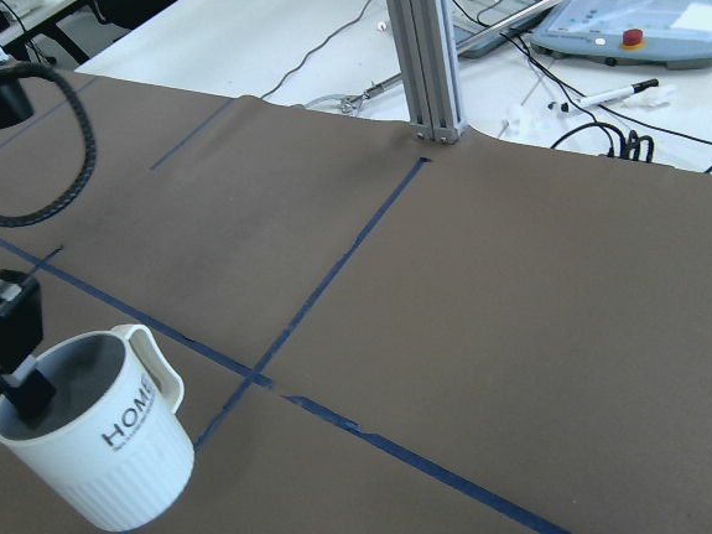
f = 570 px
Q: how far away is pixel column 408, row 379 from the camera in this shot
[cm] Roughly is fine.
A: 50 centimetres
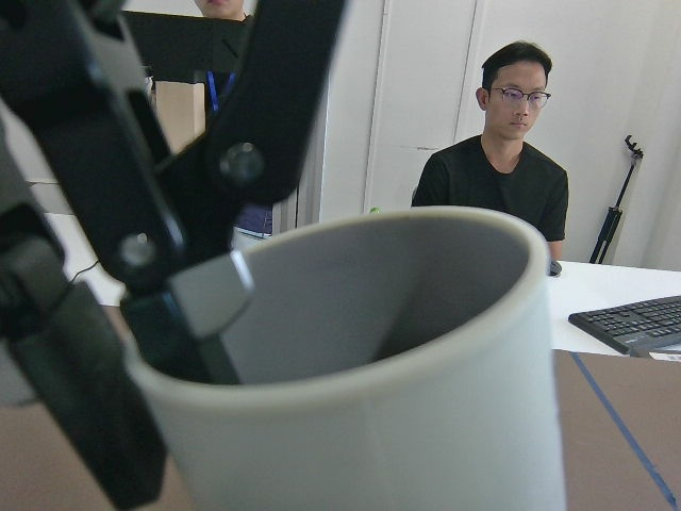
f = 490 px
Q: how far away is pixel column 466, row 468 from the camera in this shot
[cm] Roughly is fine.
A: 8 centimetres
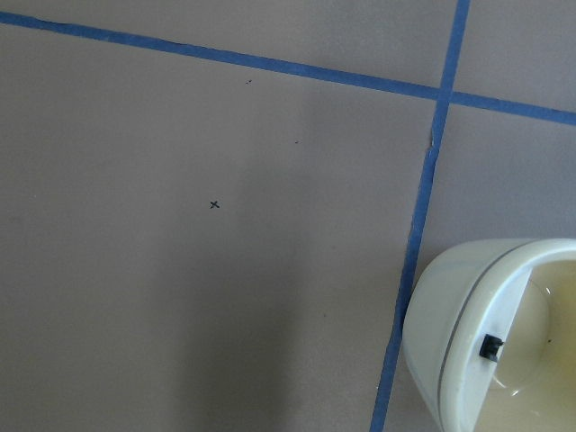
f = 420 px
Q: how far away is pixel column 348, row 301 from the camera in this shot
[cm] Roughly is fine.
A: 34 centimetres
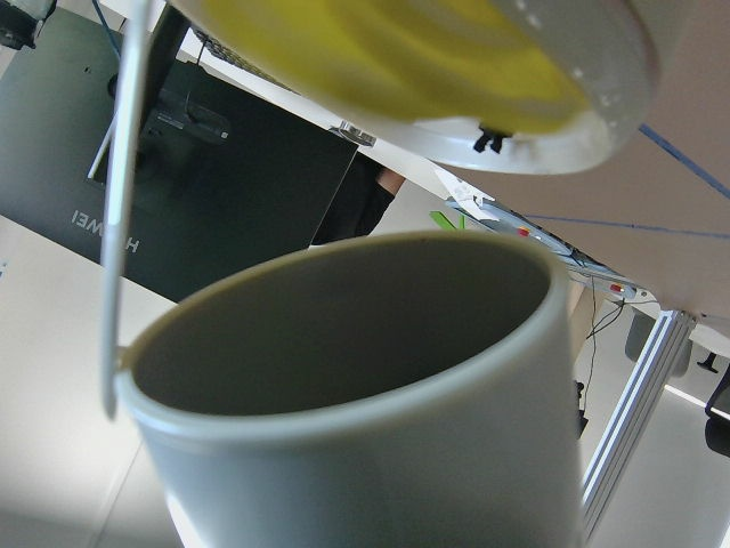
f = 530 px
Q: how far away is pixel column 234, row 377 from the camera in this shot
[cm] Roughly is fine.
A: 13 centimetres
